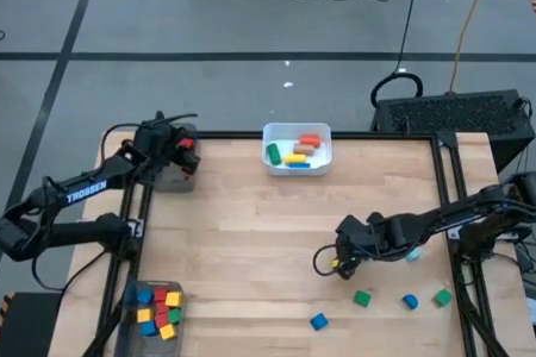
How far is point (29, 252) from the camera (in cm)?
68.2
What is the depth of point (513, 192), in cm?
71.4
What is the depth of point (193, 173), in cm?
100.3
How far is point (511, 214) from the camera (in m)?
0.673
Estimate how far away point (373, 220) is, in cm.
93.3
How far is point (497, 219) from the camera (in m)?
0.792
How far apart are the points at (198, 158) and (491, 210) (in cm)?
68.3
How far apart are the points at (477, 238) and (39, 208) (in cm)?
91.3
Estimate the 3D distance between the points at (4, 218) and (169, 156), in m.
0.381
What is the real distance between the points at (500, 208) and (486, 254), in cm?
29.1
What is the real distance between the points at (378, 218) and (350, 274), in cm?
15.5
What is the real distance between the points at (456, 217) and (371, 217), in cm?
26.5
